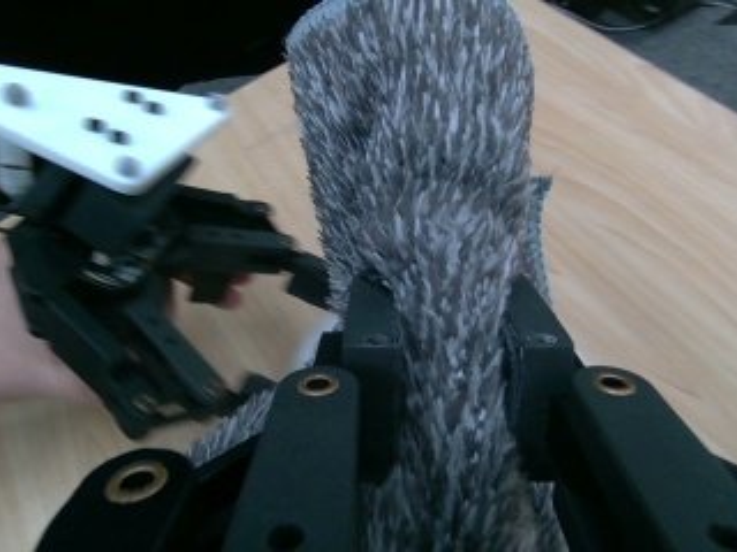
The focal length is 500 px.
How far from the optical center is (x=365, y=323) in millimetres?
83

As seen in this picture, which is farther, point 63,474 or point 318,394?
point 63,474

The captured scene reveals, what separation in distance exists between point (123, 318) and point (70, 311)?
0.018 metres

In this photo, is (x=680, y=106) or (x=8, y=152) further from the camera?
(x=680, y=106)

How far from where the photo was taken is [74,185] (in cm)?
16.5

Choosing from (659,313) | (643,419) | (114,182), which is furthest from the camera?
(659,313)

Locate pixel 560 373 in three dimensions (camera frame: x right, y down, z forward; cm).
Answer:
(3.0, 1.5, 7.6)

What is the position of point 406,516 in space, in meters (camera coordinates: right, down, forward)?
(0.006, 0.037, 0.077)

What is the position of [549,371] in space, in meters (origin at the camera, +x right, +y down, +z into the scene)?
(0.028, 0.015, 0.075)

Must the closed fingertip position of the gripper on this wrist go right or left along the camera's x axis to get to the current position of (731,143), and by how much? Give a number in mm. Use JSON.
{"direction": "right", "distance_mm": 235}

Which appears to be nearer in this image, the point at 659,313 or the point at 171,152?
the point at 171,152

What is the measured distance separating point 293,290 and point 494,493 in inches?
7.03

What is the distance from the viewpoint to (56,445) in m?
0.304

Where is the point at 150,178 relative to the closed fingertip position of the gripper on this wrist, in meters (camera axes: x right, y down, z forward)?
(-0.081, -0.036, 0.043)

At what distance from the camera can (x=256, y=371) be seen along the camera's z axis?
307 mm

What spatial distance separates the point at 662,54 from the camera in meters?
1.271

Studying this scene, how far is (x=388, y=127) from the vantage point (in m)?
0.094

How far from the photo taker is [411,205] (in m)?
0.090

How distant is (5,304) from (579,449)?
0.222m

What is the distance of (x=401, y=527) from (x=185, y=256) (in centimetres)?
16.6

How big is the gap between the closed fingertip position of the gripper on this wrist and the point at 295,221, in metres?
0.257

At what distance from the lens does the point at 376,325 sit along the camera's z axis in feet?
0.269

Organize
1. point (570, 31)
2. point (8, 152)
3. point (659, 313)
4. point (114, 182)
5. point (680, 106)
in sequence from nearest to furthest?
point (114, 182) → point (8, 152) → point (659, 313) → point (680, 106) → point (570, 31)

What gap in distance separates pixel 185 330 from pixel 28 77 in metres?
0.197

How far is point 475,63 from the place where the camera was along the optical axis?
0.299 ft

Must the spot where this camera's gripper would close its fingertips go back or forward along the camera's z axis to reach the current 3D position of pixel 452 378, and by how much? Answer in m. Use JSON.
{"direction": "back", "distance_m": 0.033}

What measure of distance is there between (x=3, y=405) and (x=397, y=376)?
34.4 cm
